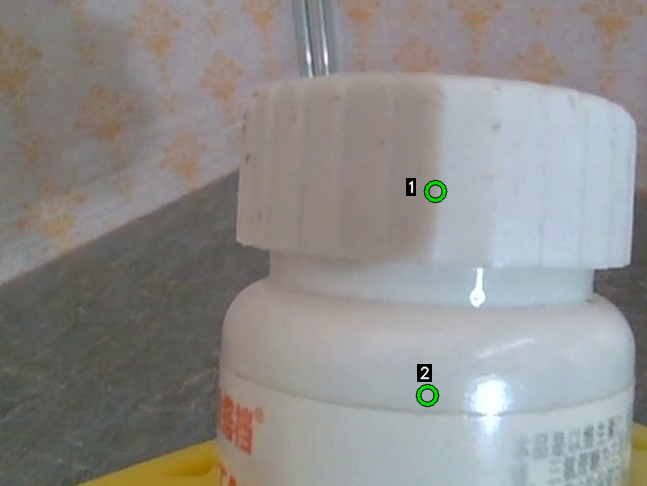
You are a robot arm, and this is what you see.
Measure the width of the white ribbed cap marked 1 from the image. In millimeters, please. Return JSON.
{"answer_mm": 16}
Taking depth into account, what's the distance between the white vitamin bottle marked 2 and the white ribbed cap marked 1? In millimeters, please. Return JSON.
{"answer_mm": 17}
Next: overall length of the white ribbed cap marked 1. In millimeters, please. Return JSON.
{"answer_mm": 41}
